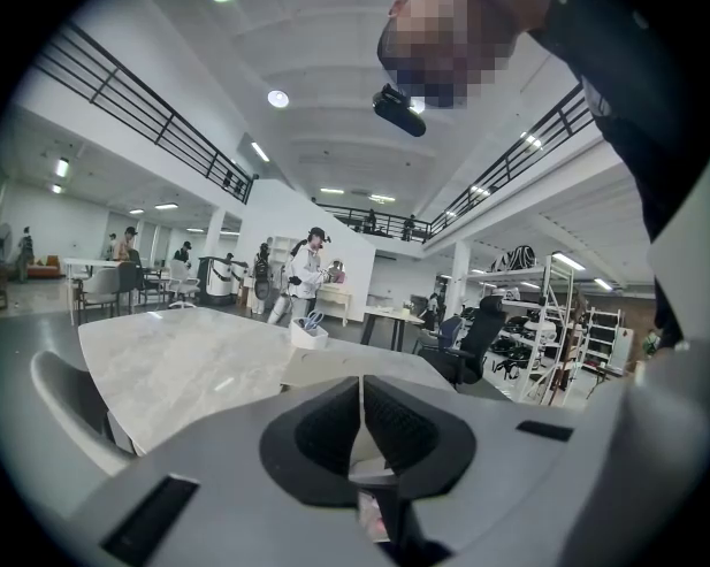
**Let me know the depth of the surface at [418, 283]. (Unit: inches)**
approx. 239.6 in

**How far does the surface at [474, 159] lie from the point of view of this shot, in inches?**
approx. 157.2 in

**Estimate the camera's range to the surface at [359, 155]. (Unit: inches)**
approx. 221.8 in

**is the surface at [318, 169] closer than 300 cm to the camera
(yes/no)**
no

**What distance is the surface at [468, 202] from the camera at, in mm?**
approx. 3372 mm

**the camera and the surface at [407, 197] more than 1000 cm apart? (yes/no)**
no

